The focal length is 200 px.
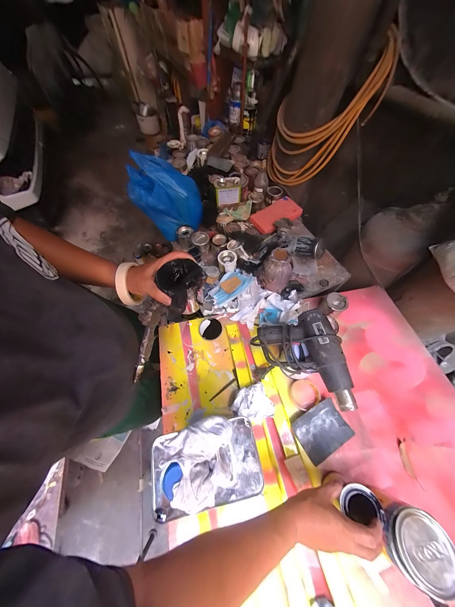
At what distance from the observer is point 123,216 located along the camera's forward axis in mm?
2106

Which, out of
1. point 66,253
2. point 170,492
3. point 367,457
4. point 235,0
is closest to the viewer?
point 170,492

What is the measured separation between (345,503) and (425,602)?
0.29 meters

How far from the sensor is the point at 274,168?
3.722 feet

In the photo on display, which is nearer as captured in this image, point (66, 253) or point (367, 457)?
point (66, 253)

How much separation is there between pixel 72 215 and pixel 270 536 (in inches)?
110.85

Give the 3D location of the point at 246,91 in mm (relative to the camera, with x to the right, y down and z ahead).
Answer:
(109, -1239, 1151)

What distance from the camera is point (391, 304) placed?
0.71m

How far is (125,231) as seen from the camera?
2.03 m

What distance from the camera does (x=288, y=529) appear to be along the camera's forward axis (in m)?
0.31

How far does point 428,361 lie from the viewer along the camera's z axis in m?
0.61

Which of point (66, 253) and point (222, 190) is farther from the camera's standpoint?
point (222, 190)

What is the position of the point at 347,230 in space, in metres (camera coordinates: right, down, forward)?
(0.757, -0.459, 1.242)

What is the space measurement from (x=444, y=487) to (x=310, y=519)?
1.366 feet

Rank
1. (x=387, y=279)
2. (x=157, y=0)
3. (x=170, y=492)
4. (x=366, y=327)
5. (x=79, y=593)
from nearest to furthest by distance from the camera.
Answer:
1. (x=79, y=593)
2. (x=170, y=492)
3. (x=366, y=327)
4. (x=387, y=279)
5. (x=157, y=0)

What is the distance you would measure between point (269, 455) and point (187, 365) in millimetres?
322

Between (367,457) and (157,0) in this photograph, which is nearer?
(367,457)

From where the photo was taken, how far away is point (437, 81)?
2.228 ft

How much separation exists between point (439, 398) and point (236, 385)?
0.58 m

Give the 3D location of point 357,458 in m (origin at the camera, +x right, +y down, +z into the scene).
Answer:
(0.334, 0.397, 0.505)

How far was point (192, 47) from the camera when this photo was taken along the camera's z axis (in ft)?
3.94

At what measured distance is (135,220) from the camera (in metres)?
2.10

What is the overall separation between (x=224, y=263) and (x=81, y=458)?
3.816 feet
